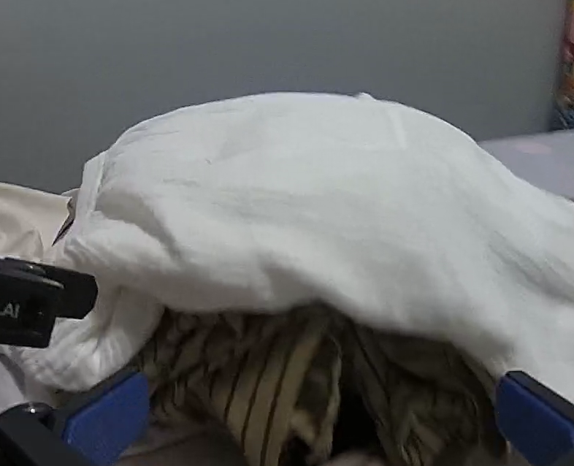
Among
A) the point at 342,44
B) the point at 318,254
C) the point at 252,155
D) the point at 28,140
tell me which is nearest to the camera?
the point at 318,254

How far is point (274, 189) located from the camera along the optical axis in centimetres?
25.3

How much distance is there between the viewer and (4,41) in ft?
3.623

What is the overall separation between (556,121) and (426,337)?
1907 millimetres

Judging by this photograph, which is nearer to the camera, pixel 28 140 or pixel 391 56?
pixel 28 140

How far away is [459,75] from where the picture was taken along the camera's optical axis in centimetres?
164.5

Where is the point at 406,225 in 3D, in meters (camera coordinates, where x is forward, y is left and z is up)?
(0.250, -0.055, 0.004)

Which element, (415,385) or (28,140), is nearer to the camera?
(415,385)

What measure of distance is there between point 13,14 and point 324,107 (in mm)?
1089

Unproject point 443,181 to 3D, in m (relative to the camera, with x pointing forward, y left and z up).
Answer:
(0.278, -0.082, 0.027)

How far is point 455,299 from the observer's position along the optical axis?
0.240 m

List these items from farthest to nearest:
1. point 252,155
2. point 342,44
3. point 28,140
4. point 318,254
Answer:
point 342,44 > point 28,140 > point 252,155 > point 318,254

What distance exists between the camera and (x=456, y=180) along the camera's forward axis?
283mm

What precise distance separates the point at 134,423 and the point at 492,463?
0.854 ft

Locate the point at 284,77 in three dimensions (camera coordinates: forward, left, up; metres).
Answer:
(1.422, 0.010, 0.414)

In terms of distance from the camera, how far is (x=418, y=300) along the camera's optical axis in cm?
23.9

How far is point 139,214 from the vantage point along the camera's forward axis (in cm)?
25.3

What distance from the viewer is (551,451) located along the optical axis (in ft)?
0.320

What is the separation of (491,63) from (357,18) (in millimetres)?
548

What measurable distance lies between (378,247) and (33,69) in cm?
119.0

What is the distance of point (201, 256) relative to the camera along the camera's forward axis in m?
0.231

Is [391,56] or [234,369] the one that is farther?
[391,56]

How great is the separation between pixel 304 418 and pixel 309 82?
1297mm
